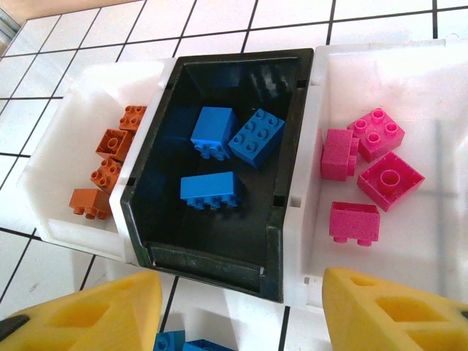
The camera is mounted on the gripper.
If the gripper moved right, as seen from its wrist camera, would that carry it toward the studded pink lego @ column 379, row 134?
(a) yes
(b) no
Answer:
a
Where, right or left, would the studded pink lego @ column 379, row 134 be in a top-bottom flipped copy of the picture?
(a) left
(b) right
Answer:
b
